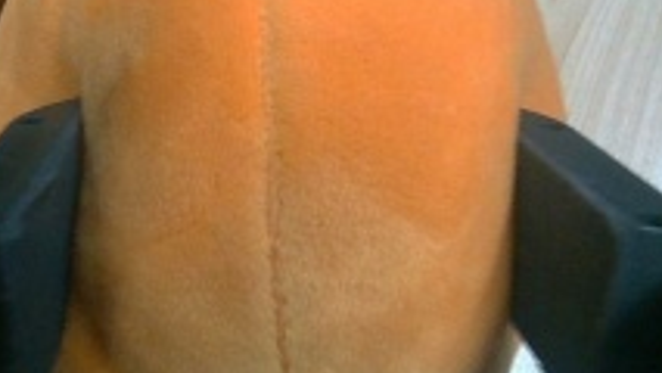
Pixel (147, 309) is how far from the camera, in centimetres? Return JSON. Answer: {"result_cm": 7.8}
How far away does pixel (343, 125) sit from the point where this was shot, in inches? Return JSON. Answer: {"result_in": 3.1}
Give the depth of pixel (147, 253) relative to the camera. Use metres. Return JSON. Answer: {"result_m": 0.078}
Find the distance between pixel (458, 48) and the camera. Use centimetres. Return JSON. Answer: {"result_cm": 8.4}
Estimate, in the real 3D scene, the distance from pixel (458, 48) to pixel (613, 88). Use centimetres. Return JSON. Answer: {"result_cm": 17.4}
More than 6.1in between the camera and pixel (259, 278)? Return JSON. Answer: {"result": false}
